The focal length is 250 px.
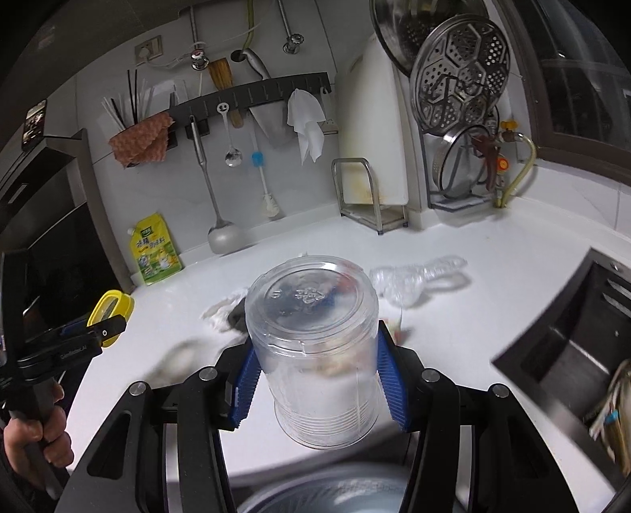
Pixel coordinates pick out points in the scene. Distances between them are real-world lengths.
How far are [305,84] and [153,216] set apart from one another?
54.0 cm

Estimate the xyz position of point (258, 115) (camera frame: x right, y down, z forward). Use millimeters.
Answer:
(-147, -367, 550)

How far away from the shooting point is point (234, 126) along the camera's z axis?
0.557 m

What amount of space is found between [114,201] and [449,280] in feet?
2.674

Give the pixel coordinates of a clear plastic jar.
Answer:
[313, 349]

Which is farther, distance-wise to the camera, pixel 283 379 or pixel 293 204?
pixel 293 204

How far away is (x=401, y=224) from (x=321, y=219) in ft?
0.840

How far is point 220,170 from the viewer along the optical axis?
23.20 inches

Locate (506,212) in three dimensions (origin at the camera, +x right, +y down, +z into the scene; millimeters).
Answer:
(510, -126, 506)

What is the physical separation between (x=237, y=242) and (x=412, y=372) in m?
0.597

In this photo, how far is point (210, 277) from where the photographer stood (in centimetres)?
52.4

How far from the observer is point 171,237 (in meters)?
0.607

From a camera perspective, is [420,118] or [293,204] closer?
[420,118]

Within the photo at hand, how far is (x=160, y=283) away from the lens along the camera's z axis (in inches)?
22.78

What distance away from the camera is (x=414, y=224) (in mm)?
526

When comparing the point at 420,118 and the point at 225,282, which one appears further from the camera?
the point at 225,282

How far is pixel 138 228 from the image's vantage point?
559 mm

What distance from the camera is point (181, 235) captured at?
616 millimetres
